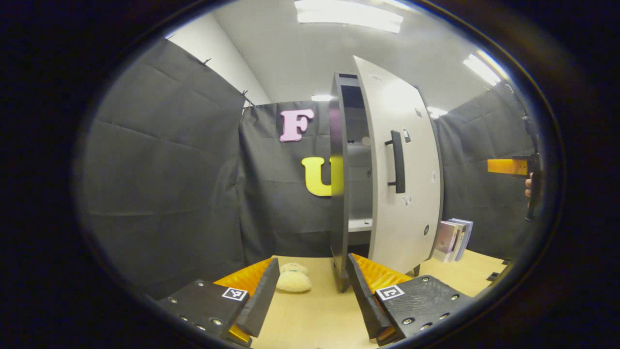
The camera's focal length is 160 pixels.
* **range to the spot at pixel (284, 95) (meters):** 2.93
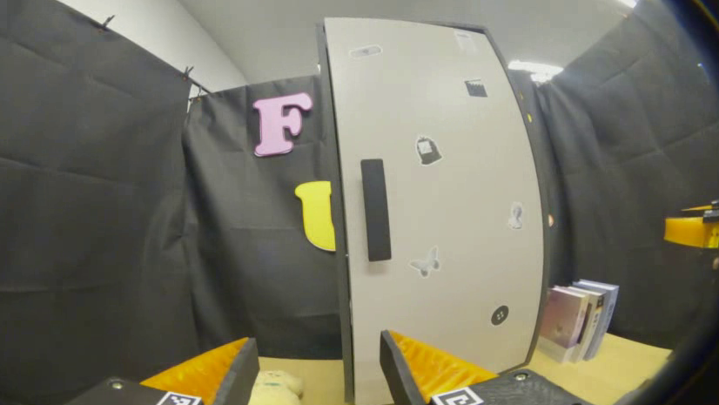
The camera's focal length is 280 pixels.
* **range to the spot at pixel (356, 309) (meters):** 0.43
